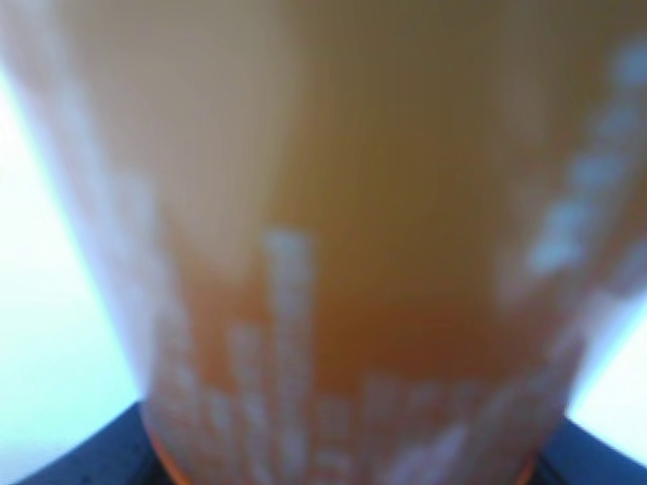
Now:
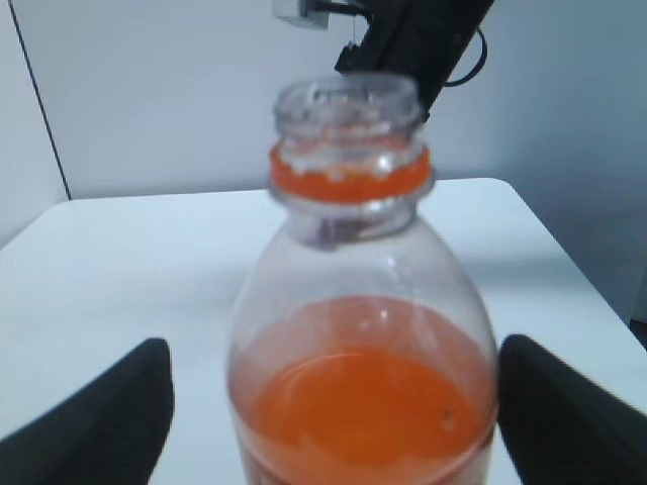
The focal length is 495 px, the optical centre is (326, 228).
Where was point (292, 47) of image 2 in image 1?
out of view
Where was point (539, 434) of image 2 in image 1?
on the gripper
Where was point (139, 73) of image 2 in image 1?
out of view
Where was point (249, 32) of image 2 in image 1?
out of view
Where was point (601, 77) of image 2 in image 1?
out of view
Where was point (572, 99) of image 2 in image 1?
out of view
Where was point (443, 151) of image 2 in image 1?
out of view
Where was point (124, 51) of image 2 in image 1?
out of view
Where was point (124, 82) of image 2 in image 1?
out of view
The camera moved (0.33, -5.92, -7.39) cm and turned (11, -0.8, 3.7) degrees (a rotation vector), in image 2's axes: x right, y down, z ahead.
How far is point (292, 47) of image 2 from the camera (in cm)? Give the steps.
Same point in image 1: out of view, so can't triangulate
Estimated depth: about 61.1 cm
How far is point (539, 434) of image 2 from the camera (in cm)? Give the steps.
Same point in image 1: it moves with the camera, so can't triangulate
Estimated depth: about 9.2 cm
